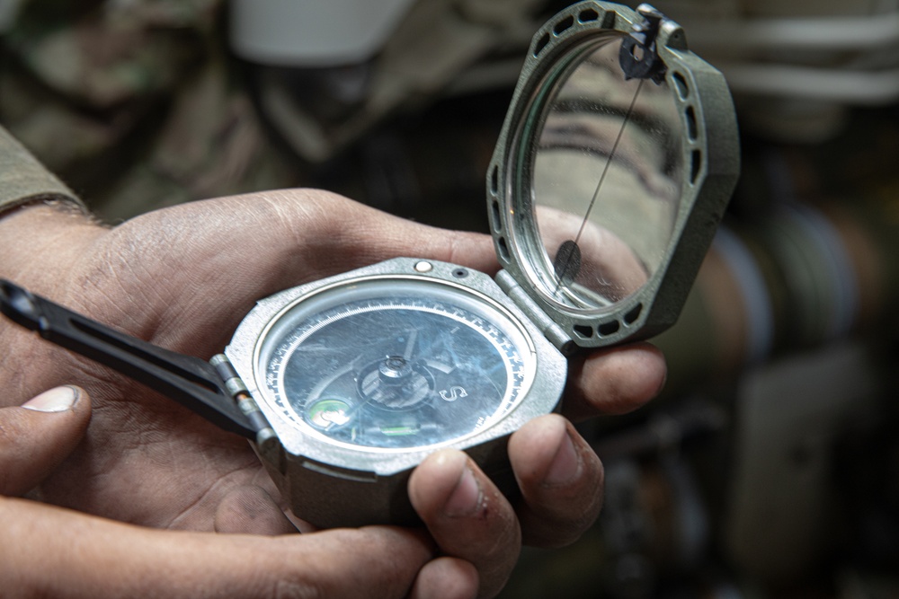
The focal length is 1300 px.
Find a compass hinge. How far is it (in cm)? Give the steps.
Pixel: (244, 401)
Edge pixels: (217, 355), (271, 445)
Span in the image = √((271 − 217)² + (445 − 355)²) = 105 px
Real span ≈ 2.2 cm
Depth = focal length × real span ÷ span in the image = 1300 × 2.2 ÷ 105 = 27.2 cm
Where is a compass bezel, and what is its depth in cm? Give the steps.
Pixel: (389, 457)
Edge pixels: (238, 371), (565, 360)
Span in the image = √((565 − 238)² + (371 − 360)²) = 327 px
Real span ≈ 7.1 cm
Depth = focal length × real span ÷ span in the image = 1300 × 7.1 ÷ 327 = 28.2 cm
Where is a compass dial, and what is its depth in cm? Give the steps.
Pixel: (395, 364)
Edge pixels: (257, 361), (532, 361)
Span in the image = 532 − 257 = 275 px
Real span ≈ 6.2 cm
Depth = focal length × real span ÷ span in the image = 1300 × 6.2 ÷ 275 = 29.3 cm
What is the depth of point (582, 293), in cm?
30.5
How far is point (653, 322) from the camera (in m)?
0.27
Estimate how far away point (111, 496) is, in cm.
29.5
